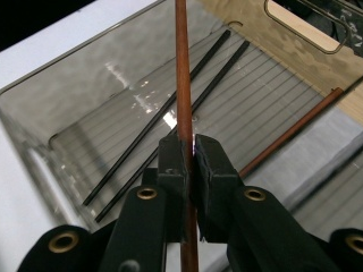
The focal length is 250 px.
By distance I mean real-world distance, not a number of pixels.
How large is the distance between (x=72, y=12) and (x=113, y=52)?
7.19 inches

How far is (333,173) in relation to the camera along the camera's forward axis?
218mm

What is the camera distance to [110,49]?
0.686 feet

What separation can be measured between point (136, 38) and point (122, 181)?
0.129 meters

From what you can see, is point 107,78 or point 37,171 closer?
point 37,171

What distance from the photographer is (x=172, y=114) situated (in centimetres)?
24.4

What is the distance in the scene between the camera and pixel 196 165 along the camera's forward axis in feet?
0.298

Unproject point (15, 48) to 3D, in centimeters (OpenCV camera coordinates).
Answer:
(-20.6, -10.9, 28.9)

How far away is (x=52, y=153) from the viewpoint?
8.73 inches

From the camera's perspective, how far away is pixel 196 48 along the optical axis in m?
0.280

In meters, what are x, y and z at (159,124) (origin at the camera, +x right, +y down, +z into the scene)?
(-0.022, -0.012, 0.240)

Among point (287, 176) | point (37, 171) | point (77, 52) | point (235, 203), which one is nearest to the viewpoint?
point (235, 203)

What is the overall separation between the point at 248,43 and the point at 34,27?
0.945 feet

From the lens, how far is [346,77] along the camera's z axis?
0.236 m

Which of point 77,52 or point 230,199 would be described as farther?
point 77,52

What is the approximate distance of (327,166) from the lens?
0.725ft

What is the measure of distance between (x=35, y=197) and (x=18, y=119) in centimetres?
7.4

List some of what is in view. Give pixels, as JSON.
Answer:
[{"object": "brown chopstick", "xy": [182, 68]}]
